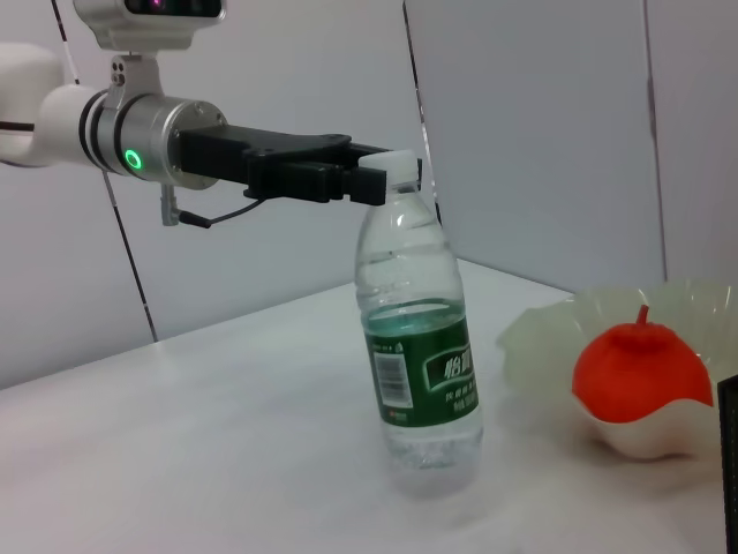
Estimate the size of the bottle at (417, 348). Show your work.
True size ≈ 19.6 cm
Edges: (388, 153), (436, 468)
Apparent size = √((436 − 388)² + (468 − 153)²) = 319 px
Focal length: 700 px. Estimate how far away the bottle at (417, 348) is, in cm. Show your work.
Distance from the camera = focal length × true size / apparent size = 700 × 19.6 / 319 = 43.0 cm
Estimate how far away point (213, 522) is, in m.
0.463
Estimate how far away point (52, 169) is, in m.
0.772
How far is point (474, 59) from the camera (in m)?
0.789
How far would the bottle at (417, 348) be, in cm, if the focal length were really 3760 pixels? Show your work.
Distance from the camera = focal length × true size / apparent size = 3760 × 19.6 / 319 = 231.0 cm
